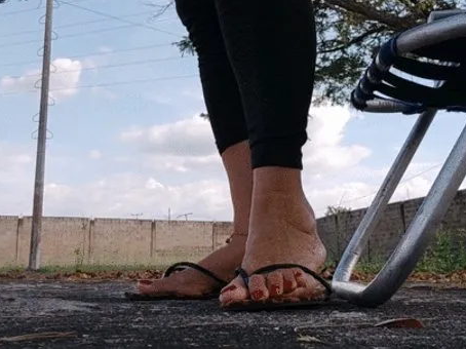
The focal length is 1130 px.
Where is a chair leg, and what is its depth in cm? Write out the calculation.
Position in the image: (382, 200)
Edges: (339, 280), (431, 110)
Span in the image = sqrt((431 - 339)^2 + (280 - 110)^2) = 193 px
True span: about 38.9 cm
Depth = focal length * true span / span in the image = 1130 * 38.9 / 193 = 227.8 cm
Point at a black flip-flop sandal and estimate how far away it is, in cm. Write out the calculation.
Position in the image: (274, 302)
Edges: (221, 307), (331, 286)
Span in the image = sqrt((331 - 221)^2 + (307 - 286)^2) = 112 px
True span: about 17.1 cm
Depth = focal length * true span / span in the image = 1130 * 17.1 / 112 = 172.5 cm
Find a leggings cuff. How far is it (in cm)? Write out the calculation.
Position in the image: (278, 154)
Edges: (251, 155), (302, 153)
Span in the image = sqrt((302 - 251)^2 + (155 - 153)^2) = 51 px
True span: about 7.9 cm
Depth = focal length * true span / span in the image = 1130 * 7.9 / 51 = 175.0 cm
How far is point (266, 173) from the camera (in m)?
1.770
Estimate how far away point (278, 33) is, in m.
1.784
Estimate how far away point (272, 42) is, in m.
1.781
